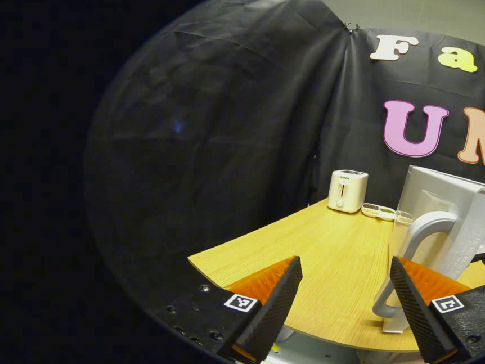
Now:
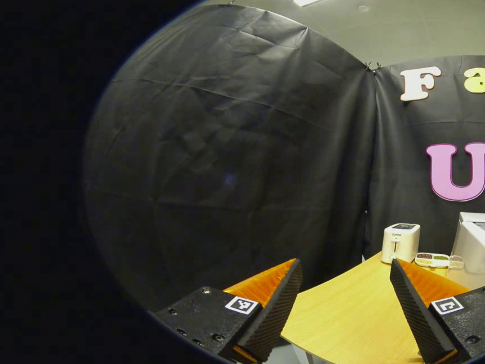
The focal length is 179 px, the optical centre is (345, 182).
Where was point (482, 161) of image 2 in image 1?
[438, 124]
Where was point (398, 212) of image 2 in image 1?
[347, 158]
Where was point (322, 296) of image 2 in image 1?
[266, 240]
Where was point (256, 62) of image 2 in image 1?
[241, 10]
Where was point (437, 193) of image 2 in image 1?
[388, 145]
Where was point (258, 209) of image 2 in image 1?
[207, 141]
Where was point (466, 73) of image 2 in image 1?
[443, 49]
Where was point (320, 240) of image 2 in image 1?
[266, 180]
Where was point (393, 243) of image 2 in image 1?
[340, 187]
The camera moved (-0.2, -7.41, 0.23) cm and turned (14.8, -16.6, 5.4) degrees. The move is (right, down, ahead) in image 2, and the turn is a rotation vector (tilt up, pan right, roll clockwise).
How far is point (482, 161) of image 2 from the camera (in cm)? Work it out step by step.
Match in image 1: (438, 124)
Lens distortion: too large to triangulate
Depth ≈ 60.7 cm
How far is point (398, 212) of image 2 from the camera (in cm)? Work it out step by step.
Match in image 1: (347, 158)
Lens distortion: too large to triangulate
Depth ≈ 84.5 cm
